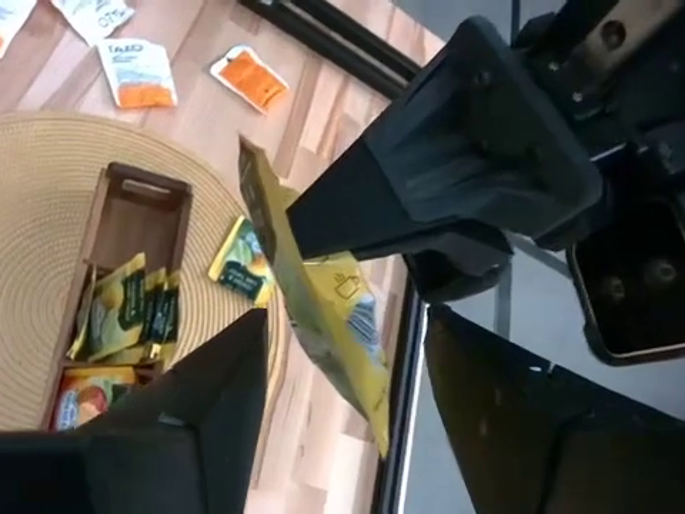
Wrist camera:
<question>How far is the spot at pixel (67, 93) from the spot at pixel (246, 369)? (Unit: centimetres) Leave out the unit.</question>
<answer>45</answer>
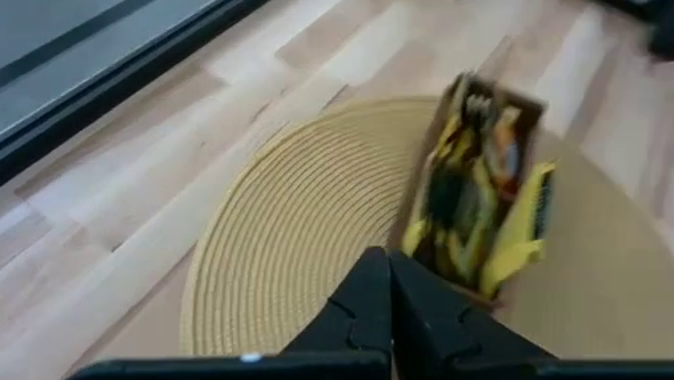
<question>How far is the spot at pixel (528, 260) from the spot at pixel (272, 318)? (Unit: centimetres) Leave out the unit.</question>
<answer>16</answer>
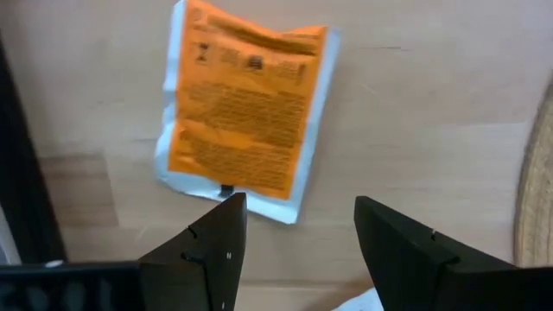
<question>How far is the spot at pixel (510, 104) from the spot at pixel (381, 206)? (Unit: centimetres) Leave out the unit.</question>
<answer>7</answer>
